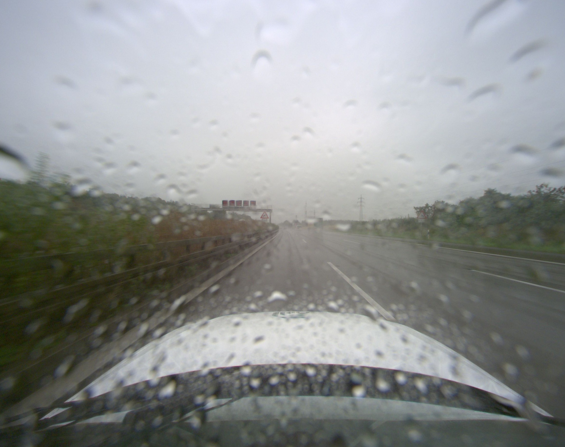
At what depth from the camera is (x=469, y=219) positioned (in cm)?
2279

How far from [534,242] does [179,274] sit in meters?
22.2

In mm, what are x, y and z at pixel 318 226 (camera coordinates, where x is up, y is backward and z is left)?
(-916, -61974, -9829)

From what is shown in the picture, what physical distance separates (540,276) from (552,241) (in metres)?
12.6

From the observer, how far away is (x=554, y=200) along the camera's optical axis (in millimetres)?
16948

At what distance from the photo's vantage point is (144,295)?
4.64m

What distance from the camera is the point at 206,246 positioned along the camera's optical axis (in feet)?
31.7

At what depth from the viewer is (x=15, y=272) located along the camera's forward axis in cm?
269

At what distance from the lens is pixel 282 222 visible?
30877 millimetres

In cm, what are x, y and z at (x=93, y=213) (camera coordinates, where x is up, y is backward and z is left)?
(18, -401, 326)

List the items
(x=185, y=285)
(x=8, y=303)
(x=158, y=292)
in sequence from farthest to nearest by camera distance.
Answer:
(x=185, y=285) → (x=158, y=292) → (x=8, y=303)

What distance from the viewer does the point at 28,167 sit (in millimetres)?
2754

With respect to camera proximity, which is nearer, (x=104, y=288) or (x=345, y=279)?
(x=104, y=288)

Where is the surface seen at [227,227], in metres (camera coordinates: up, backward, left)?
(-0.21, -12.94, 3.13)

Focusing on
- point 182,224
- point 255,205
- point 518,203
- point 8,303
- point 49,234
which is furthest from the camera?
point 255,205

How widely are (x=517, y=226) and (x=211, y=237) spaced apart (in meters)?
23.9

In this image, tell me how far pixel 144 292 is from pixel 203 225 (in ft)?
14.6

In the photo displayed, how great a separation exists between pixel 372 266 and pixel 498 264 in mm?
4479

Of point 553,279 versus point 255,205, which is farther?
point 255,205

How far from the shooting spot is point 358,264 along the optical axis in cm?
872

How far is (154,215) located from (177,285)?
68.6 inches

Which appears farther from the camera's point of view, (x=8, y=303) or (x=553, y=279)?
(x=553, y=279)

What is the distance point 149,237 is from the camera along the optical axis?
484 centimetres
